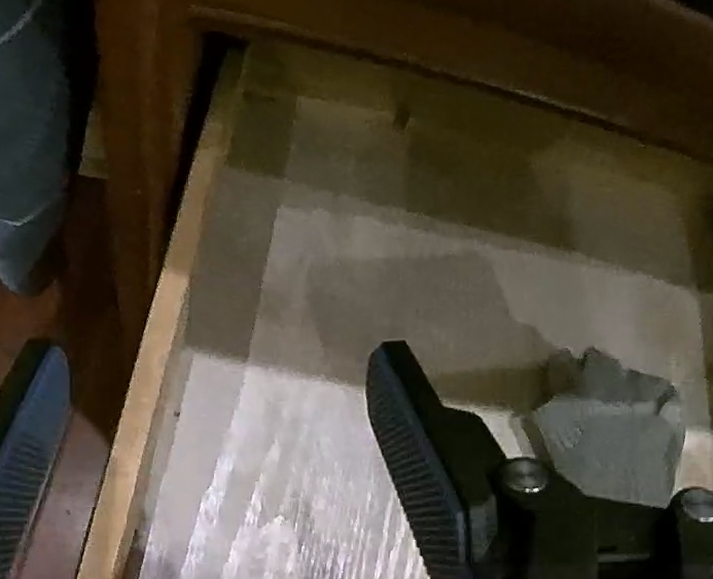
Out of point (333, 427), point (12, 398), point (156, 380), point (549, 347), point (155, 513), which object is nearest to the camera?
point (12, 398)

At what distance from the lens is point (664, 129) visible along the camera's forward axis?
20.2cm

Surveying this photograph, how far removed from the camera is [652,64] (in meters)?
0.175

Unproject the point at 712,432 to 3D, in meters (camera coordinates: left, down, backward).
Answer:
(-0.216, 0.092, -0.331)

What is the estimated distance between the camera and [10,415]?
0.083 m

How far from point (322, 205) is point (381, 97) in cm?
7.2

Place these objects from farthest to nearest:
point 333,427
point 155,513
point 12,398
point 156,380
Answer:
point 333,427 > point 155,513 > point 156,380 > point 12,398

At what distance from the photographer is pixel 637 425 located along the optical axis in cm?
30.4

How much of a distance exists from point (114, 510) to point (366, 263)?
17.8 centimetres

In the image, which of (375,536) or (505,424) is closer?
(375,536)

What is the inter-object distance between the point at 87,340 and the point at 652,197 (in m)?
0.459

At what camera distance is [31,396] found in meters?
0.089

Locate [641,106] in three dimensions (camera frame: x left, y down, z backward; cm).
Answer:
(-9.9, -5.6, -19.4)

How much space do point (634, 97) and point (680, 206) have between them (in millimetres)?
250

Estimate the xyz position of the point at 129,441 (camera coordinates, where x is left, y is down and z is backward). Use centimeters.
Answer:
(6.8, 4.9, -18.5)

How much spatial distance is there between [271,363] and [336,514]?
2.89 inches

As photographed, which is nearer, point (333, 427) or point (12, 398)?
point (12, 398)

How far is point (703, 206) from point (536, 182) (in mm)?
148

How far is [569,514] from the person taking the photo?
0.250 feet

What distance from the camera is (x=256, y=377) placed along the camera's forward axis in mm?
274

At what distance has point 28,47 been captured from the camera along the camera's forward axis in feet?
0.554

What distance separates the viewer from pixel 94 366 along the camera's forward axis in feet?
1.650

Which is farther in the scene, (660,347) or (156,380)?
(660,347)
